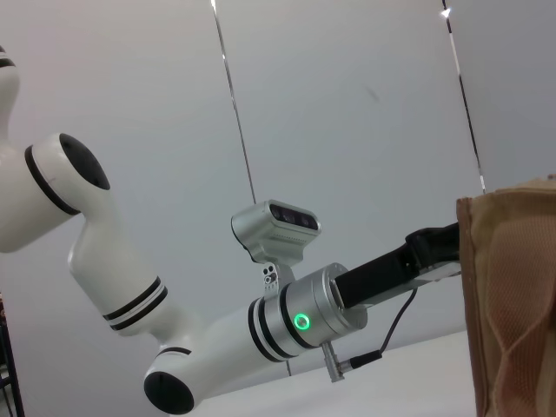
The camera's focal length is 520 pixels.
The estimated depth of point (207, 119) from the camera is 86.1 cm.
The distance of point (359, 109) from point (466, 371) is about 44.8 cm.
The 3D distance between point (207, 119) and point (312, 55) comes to 20.9 cm.
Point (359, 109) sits 90.3 cm from the camera.
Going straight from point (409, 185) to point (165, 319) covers 54.6 cm.
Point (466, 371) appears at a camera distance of 75.2 cm.
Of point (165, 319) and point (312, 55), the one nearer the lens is point (165, 319).
